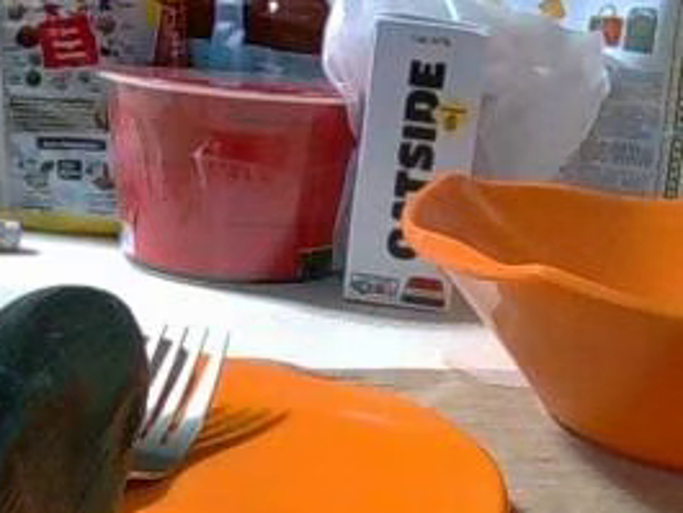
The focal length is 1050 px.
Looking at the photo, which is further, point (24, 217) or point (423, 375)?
point (24, 217)

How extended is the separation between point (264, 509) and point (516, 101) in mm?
252

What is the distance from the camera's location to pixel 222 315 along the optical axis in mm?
403

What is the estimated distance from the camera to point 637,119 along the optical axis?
466 mm

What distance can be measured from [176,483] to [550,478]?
9.7 centimetres

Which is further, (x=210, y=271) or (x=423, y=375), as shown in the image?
(x=210, y=271)

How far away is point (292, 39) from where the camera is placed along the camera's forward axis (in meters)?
0.54

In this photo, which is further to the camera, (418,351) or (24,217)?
(24,217)

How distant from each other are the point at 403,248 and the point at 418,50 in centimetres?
8.0

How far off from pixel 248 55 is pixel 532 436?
315 mm

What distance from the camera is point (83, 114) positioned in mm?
500

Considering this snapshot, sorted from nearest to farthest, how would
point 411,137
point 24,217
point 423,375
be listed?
point 423,375 < point 411,137 < point 24,217

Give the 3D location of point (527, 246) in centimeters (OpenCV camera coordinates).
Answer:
(6.7, -0.4, 37.1)

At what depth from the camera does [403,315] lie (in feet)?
1.39

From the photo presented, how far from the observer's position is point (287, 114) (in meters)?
0.42

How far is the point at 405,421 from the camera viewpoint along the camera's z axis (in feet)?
0.83

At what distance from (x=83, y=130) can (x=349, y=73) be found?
148mm

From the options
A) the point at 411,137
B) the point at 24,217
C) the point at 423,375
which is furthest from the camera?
the point at 24,217

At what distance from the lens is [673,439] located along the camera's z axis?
265mm

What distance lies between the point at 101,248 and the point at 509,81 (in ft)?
0.67

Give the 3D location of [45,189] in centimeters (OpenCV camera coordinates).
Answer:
(-14.3, -3.2, 51.1)

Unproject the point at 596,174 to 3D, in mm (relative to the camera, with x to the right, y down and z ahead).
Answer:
(119, -38, 476)

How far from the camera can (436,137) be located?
0.41 meters
